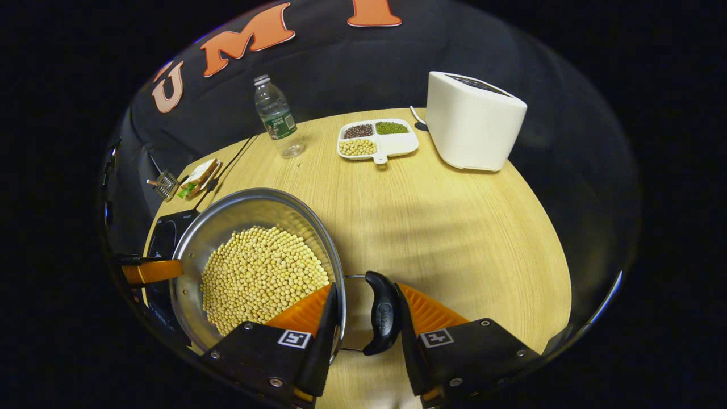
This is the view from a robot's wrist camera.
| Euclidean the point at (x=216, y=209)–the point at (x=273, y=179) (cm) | 15 |
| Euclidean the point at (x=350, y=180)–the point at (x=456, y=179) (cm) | 17 |
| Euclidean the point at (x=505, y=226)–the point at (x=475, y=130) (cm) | 16 |
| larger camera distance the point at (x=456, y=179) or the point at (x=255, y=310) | point at (x=456, y=179) |
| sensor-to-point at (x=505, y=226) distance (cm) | 20 |
